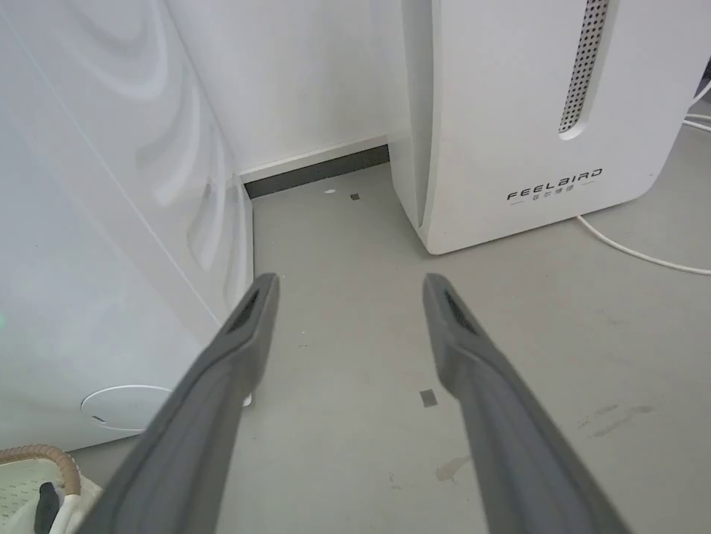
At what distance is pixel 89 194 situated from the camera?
23.7 centimetres

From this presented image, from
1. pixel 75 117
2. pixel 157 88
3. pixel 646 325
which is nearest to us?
pixel 75 117

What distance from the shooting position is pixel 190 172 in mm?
460

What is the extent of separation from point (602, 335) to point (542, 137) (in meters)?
0.26

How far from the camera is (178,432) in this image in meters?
0.06

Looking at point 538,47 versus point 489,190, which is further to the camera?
point 489,190

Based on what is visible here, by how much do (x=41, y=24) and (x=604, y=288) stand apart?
25.78 inches

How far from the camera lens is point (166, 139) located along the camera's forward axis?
0.41 meters

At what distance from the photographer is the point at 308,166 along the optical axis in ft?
2.69

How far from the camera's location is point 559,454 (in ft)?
0.21

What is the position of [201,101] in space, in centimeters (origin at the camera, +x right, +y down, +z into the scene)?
(-27.0, -28.8, 62.0)

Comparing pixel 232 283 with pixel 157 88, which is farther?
pixel 232 283

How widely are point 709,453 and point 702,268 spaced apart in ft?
0.86

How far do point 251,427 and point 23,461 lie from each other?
23.0 cm

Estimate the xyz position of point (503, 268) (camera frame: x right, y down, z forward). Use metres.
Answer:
(0.227, 0.001, 0.568)

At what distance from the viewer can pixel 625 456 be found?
37.3cm

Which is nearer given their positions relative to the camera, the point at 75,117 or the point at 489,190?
the point at 75,117

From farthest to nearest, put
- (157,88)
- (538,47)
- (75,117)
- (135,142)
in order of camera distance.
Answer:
(157,88) → (538,47) → (135,142) → (75,117)

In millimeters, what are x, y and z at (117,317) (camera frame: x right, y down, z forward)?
(-203, 43, 302)

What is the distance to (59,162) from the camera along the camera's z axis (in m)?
0.21

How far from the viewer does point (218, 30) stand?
1.991 feet

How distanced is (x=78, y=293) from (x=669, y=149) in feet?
2.39

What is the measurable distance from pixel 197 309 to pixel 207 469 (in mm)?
332
